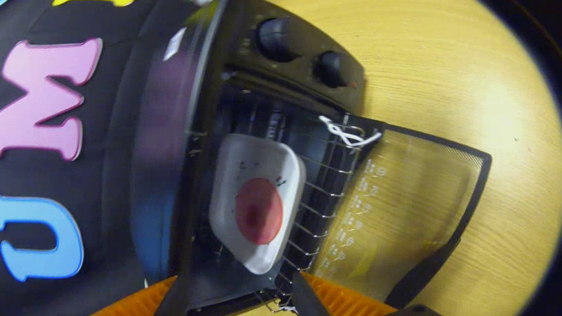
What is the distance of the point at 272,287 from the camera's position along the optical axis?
243 millimetres

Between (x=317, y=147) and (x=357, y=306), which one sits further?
(x=317, y=147)

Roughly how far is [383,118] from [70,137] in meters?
0.625

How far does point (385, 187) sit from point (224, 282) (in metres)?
0.226

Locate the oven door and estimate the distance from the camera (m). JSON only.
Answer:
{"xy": [401, 204], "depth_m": 0.208}

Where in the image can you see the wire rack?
(317, 204)

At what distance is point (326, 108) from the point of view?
0.201 metres

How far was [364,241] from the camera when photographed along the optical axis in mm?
227

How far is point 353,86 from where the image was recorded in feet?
0.687

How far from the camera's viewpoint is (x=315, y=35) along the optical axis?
0.509 feet

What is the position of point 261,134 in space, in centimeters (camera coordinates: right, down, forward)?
(-2.4, -3.5, 28.8)

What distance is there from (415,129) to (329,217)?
0.457 feet

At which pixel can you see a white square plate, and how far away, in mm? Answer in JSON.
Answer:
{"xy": [254, 200], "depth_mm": 235}

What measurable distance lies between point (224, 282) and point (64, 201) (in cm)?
49.4

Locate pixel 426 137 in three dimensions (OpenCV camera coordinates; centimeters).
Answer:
(14.4, -2.8, 19.2)

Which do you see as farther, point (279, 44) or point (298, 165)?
point (298, 165)

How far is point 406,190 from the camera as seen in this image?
0.207 meters

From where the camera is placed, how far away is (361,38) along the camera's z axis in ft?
0.807

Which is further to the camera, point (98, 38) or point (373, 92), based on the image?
point (98, 38)

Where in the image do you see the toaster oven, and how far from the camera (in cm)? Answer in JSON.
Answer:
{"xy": [233, 169], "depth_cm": 26.3}

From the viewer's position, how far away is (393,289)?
0.614 feet
